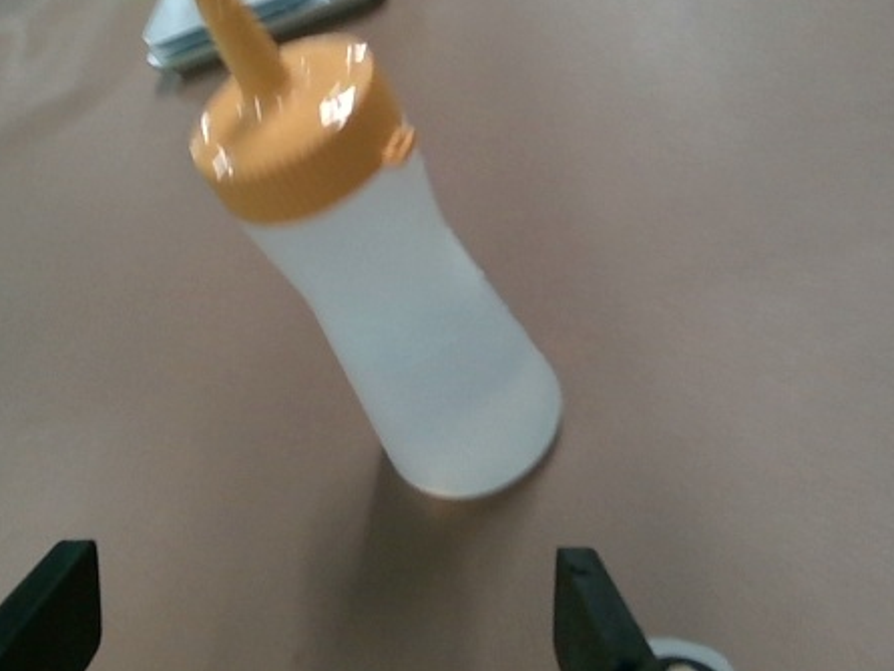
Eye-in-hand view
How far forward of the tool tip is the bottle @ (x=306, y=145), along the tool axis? 23 mm.
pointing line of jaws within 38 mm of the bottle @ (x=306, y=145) No.
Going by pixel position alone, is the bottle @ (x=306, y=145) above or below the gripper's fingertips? Above.
